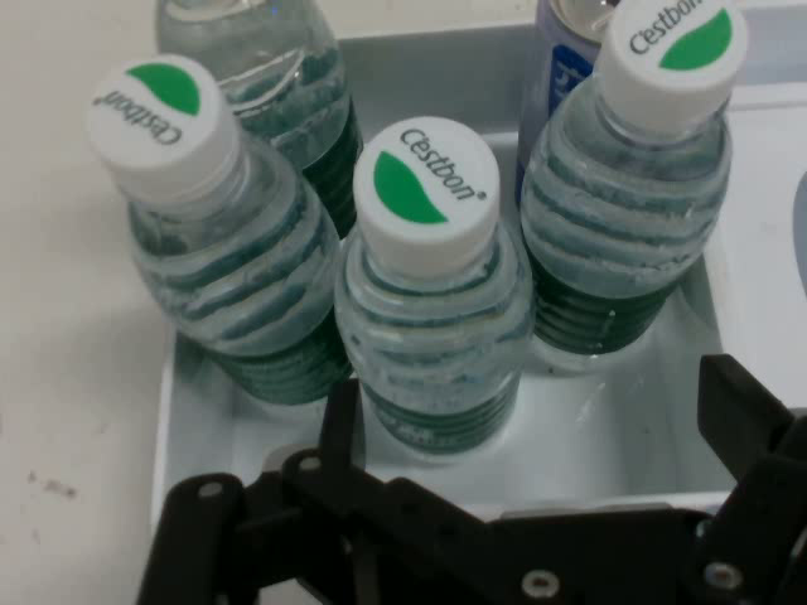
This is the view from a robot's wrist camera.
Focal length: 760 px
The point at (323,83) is 5 inches above the table.
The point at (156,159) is 7 inches above the table.
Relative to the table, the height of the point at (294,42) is 6 inches.
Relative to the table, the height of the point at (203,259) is 6 inches.
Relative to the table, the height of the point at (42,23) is 0 inches.
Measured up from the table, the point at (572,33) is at 5 inches.
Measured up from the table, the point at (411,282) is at 7 inches.
